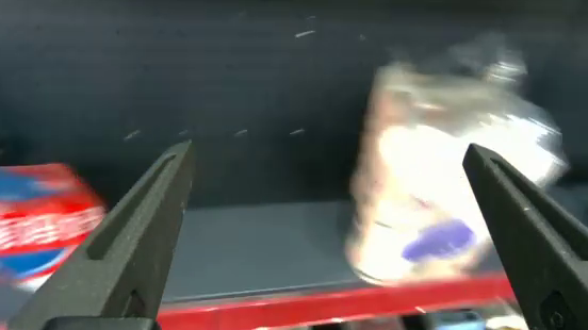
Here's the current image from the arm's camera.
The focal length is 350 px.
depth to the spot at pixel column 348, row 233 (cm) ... 46.1
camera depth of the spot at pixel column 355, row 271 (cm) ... 42.1
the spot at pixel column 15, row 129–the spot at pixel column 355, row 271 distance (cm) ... 55.5
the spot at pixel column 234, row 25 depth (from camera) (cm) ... 48.8
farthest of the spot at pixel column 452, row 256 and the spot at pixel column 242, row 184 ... spot at pixel column 242, row 184
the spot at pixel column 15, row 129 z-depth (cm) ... 56.1
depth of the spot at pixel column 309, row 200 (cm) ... 49.7
